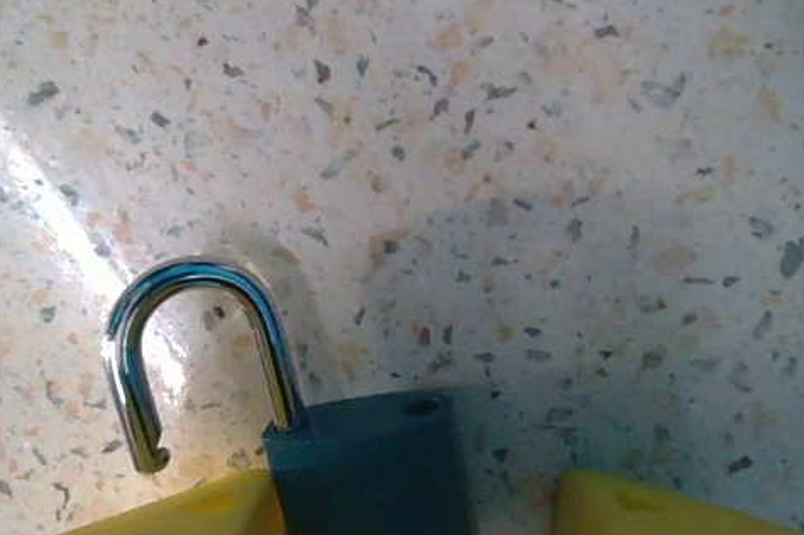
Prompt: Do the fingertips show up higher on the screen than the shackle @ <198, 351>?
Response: No.

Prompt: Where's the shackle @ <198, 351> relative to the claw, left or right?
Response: With the gripper as reference, the shackle @ <198, 351> sits to the left.

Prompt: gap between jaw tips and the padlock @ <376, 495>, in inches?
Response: The padlock @ <376, 495> lies roughly 0.6 in from the fingertips.

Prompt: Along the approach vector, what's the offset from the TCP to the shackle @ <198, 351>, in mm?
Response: Looking down the gripper's axis, the fingertips are behind the shackle @ <198, 351> by 7 mm.

